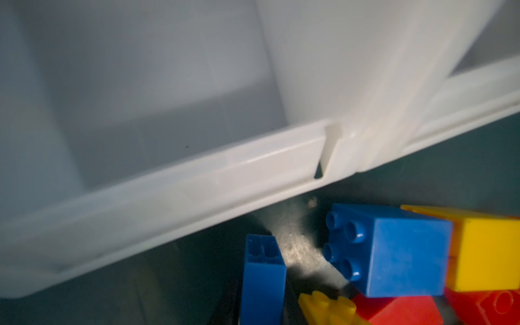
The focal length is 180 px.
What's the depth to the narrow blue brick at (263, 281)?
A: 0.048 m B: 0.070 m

B: 0.070 m

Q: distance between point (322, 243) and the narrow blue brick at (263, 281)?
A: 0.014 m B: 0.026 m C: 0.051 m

C: 0.051 m

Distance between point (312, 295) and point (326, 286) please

0.013 m

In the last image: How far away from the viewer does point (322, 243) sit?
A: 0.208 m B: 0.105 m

B: 0.105 m

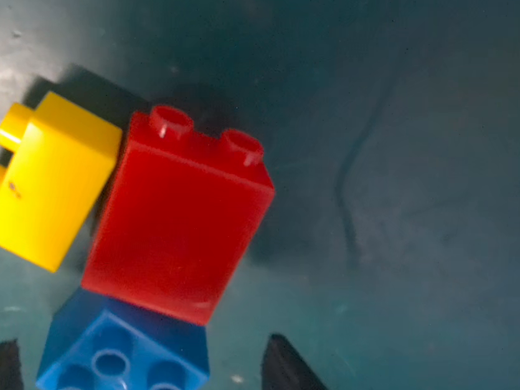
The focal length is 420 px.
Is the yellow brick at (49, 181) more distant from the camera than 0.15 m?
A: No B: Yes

A: No

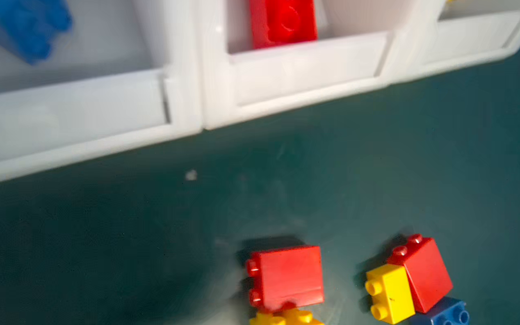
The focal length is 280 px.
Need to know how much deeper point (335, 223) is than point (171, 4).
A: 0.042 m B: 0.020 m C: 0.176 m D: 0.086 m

D: 0.086 m

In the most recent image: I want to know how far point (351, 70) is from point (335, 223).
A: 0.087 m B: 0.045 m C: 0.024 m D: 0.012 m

A: 0.087 m

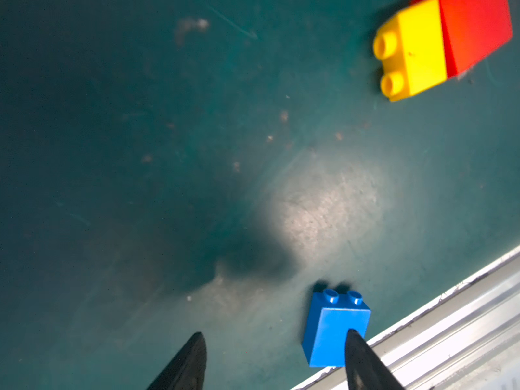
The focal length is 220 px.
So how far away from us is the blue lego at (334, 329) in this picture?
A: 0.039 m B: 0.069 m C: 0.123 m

C: 0.123 m

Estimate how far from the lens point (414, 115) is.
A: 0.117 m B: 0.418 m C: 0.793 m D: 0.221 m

A: 0.117 m

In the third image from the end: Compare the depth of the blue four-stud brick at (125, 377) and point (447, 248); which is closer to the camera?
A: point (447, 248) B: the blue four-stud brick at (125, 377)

B: the blue four-stud brick at (125, 377)

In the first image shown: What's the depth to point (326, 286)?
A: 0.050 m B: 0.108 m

B: 0.108 m

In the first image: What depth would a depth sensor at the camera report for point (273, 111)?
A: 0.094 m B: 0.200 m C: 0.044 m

A: 0.094 m

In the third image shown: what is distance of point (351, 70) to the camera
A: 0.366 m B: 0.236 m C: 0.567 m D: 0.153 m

D: 0.153 m

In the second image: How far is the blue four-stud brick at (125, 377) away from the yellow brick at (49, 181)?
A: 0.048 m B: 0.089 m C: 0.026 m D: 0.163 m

A: 0.048 m

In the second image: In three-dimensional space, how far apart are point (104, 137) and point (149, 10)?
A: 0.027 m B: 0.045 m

A: 0.027 m

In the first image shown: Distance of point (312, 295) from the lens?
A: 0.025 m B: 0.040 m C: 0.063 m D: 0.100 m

D: 0.100 m

